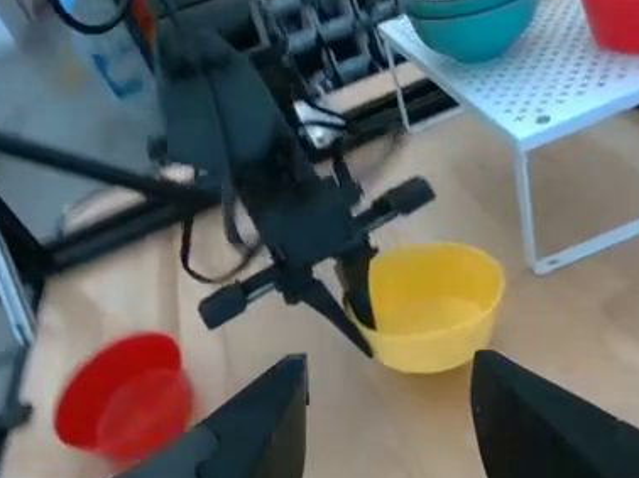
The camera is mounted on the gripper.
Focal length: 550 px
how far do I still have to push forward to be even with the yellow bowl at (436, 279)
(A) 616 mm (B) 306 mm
(B)
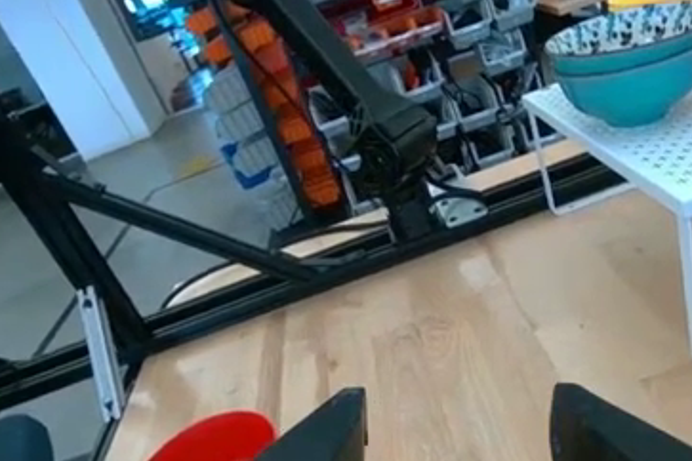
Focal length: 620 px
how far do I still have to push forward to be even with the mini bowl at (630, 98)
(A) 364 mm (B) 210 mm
(A)
